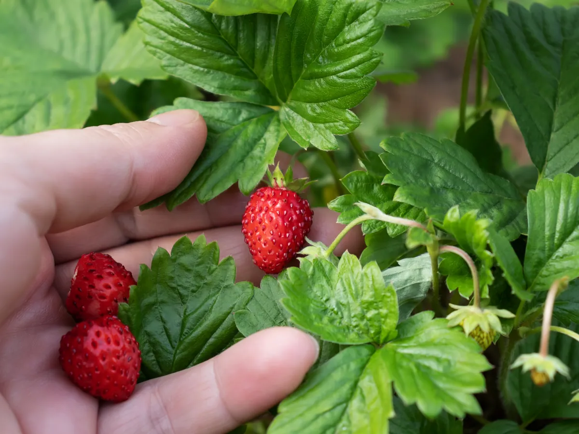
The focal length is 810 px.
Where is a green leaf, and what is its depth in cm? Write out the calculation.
Position in the image: (450, 183)
Opposite edges: (382, 145), (526, 219)
Apparent size = √((526 - 382)² + (219 - 145)²) = 162 px
Real size ≈ 4.5 cm
Depth = focal length × real size / apparent size = 810 × 4.5 / 162 = 22.5 cm
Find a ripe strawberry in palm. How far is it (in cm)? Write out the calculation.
Position in the image: (276, 222)
Opposite edges: (267, 272), (287, 169)
Apparent size = √((287 - 267)² + (272 - 169)²) = 105 px
Real size ≈ 3.1 cm
Depth = focal length × real size / apparent size = 810 × 3.1 / 105 = 23.9 cm
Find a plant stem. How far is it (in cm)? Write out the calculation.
Position in the image: (470, 266)
Opposite edges: (452, 245), (480, 306)
Apparent size = √((480 - 452)² + (306 - 245)²) = 67 px
Real size ≈ 1.6 cm
Depth = focal length × real size / apparent size = 810 × 1.6 / 67 = 19.3 cm
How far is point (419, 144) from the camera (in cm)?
22.8
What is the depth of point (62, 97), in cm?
28.5
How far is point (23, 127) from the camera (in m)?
0.28
